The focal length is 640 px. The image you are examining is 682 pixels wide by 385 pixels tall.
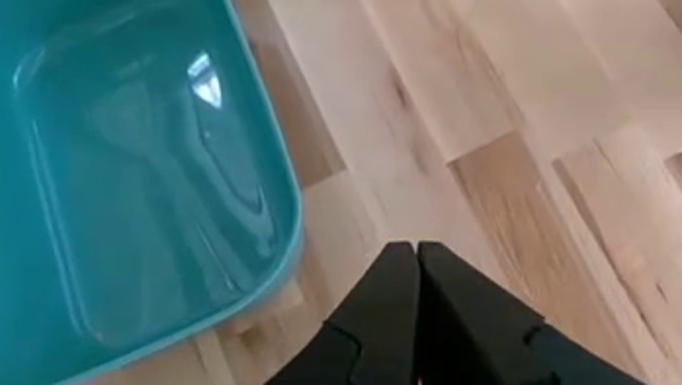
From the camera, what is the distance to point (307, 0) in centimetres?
33.7

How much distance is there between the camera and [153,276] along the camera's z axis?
308 mm

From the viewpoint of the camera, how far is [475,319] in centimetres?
7.5

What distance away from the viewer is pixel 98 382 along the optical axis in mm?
301

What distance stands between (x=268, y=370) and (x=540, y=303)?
0.126 metres

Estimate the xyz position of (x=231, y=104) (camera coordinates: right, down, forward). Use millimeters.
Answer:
(-55, -45, 323)

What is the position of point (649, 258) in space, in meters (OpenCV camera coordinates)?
(0.139, 0.030, 0.281)

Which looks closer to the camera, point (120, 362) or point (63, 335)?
point (120, 362)

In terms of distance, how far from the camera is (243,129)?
0.319 meters

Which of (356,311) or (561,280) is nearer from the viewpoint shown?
(356,311)

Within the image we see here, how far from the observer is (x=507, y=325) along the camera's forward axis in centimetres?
7.4

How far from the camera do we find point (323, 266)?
301 mm

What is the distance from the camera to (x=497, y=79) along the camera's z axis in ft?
1.021

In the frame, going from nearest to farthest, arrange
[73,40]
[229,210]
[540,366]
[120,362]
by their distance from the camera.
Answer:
[540,366], [120,362], [229,210], [73,40]

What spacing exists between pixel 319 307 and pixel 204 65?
139mm

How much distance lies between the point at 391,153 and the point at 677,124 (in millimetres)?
136

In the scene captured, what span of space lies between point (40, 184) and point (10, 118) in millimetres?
39

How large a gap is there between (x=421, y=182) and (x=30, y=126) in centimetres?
20.6

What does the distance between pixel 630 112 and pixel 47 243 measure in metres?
0.289

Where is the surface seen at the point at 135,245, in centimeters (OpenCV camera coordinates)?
(-10.0, 2.5, 31.3)

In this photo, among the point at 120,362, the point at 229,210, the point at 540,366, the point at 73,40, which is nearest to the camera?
the point at 540,366

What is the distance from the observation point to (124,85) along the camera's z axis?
0.335 m

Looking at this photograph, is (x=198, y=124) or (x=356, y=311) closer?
(x=356, y=311)
